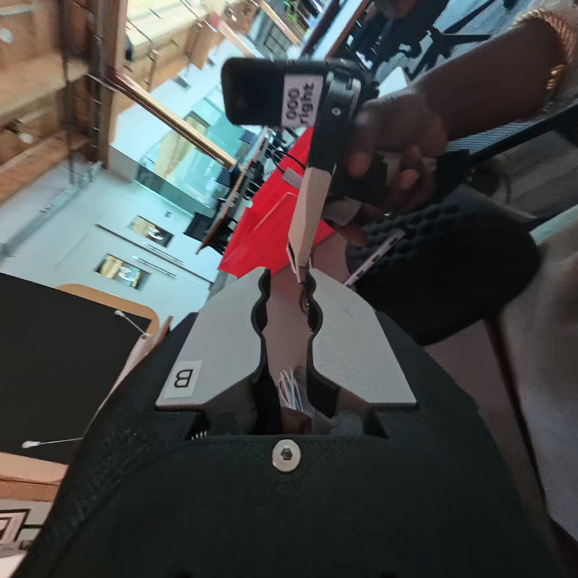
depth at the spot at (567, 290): 11 cm
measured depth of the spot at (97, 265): 434 cm
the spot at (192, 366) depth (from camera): 8 cm
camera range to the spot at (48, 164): 387 cm
